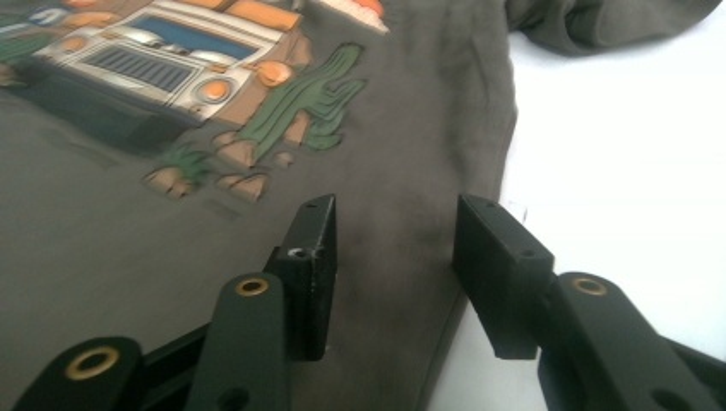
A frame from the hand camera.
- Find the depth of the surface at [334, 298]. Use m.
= 0.091
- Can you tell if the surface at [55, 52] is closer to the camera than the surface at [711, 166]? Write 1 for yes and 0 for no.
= 0
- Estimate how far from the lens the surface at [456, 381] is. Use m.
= 0.093
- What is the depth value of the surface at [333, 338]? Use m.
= 0.085
